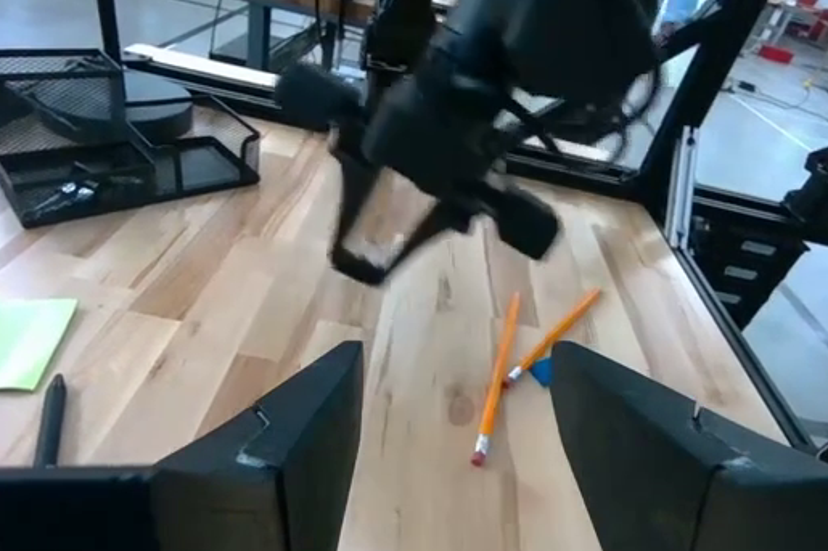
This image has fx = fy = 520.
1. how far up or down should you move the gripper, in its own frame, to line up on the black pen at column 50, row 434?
11.5 centimetres down
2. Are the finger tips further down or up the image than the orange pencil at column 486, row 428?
up
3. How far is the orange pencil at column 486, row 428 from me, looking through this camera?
33.6 centimetres
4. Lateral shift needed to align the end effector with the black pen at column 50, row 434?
20.5 centimetres left
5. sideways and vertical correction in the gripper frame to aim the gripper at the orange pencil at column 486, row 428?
3.2 centimetres right, then 15.1 centimetres down
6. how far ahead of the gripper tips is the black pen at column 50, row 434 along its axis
12.9 centimetres
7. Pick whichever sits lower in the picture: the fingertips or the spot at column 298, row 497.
the spot at column 298, row 497
